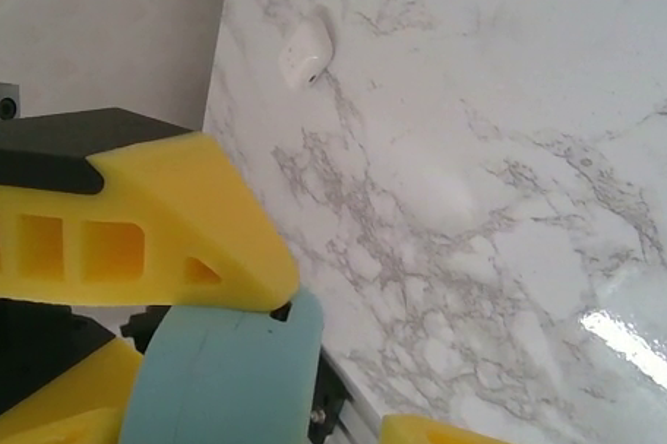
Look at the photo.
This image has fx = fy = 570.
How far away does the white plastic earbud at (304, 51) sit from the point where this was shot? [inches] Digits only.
17.8
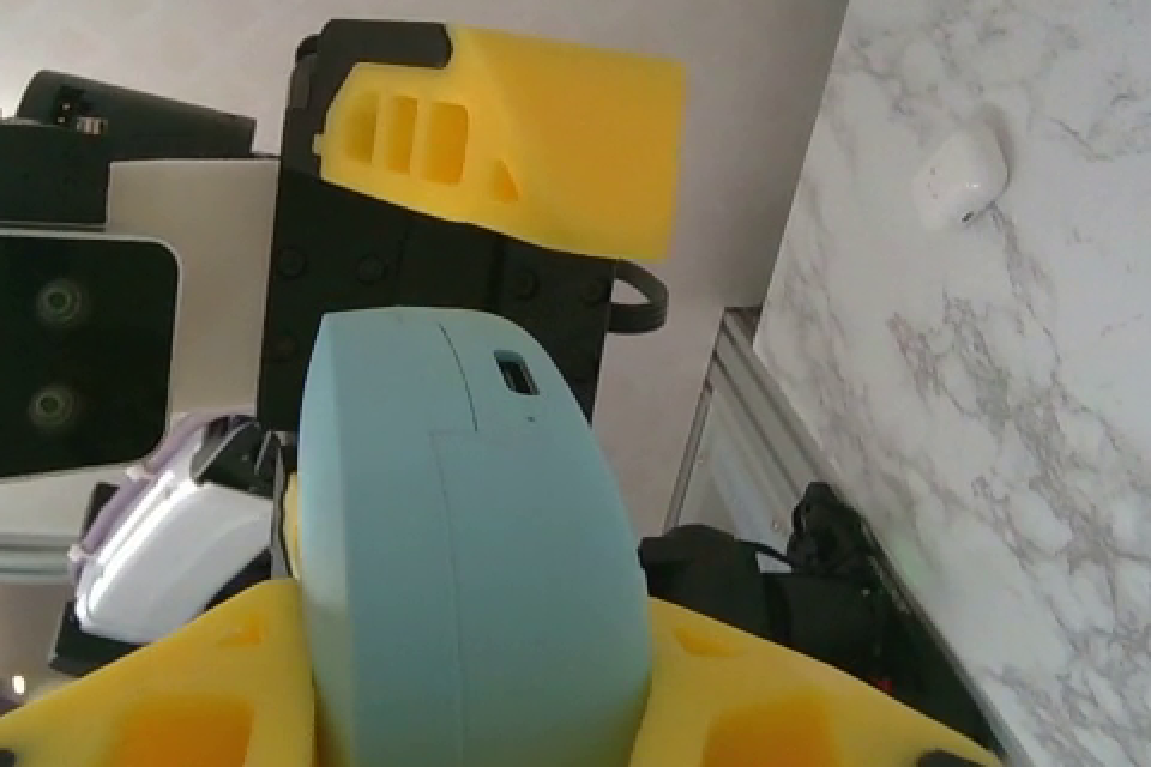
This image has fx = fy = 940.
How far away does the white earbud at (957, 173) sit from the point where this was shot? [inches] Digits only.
18.7
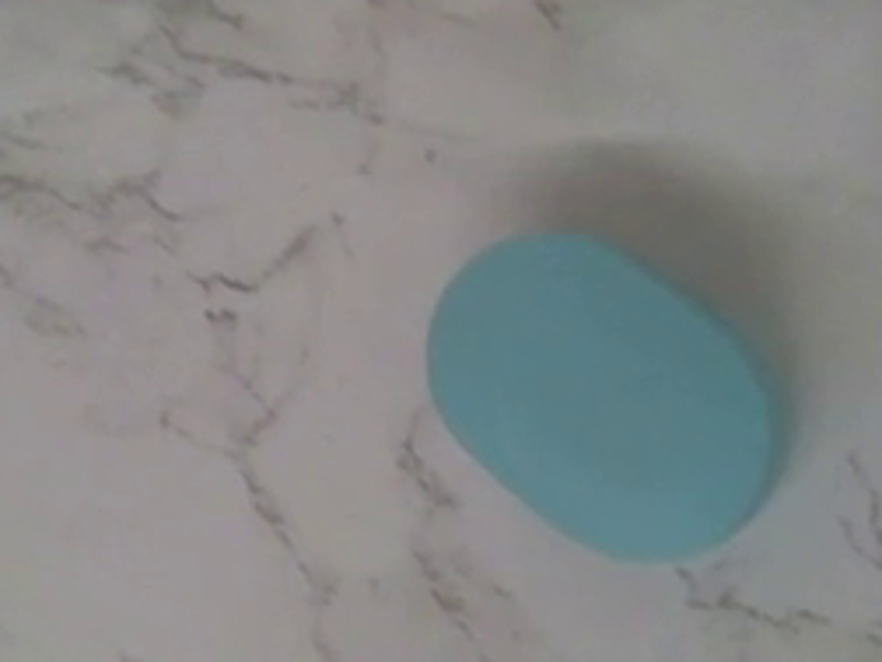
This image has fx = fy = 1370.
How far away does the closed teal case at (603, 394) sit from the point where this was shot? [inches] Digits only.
8.3
